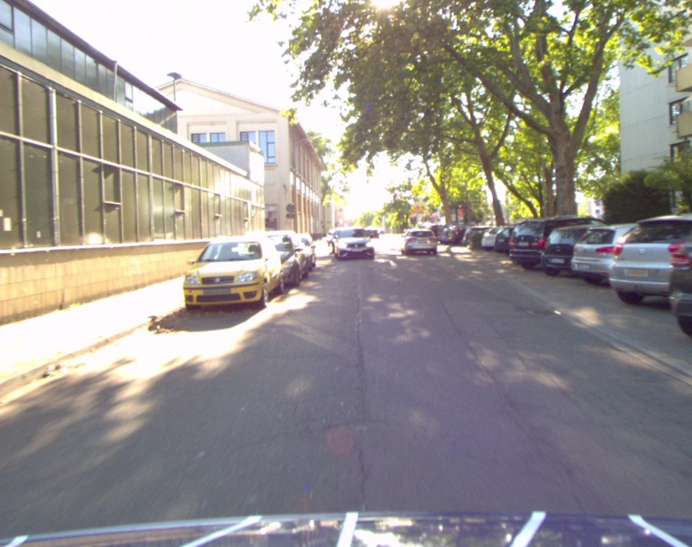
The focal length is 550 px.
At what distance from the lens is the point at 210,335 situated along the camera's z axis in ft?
30.4

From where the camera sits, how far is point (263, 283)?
11281mm

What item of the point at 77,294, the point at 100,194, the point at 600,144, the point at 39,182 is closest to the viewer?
the point at 39,182

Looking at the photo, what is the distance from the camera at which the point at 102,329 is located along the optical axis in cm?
935

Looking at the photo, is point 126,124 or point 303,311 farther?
point 126,124

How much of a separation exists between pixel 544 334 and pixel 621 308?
101 inches

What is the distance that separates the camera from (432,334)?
870 centimetres

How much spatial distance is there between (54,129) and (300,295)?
660cm

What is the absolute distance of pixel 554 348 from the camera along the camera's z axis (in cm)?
787

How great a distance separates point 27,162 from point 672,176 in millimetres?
28353

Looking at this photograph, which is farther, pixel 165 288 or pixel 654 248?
pixel 165 288

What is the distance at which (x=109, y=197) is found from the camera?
1294 centimetres

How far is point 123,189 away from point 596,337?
11.2 m

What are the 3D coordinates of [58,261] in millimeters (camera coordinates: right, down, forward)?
(-5452, -244, 10527)

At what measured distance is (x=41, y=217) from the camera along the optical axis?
1001 centimetres

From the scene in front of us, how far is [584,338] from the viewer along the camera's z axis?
27.7 ft

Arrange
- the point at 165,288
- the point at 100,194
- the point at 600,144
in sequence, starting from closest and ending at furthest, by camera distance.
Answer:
the point at 100,194
the point at 165,288
the point at 600,144

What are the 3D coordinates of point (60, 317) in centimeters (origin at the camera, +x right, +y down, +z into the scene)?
(-540, 79, 1060)

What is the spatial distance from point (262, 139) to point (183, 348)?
3898 cm

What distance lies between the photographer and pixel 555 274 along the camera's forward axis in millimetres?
15458

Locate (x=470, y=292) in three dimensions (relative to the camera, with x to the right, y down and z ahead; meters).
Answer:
(3.12, 0.45, 13.83)

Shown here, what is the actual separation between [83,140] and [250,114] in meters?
34.8

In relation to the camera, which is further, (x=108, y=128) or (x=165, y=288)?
(x=165, y=288)
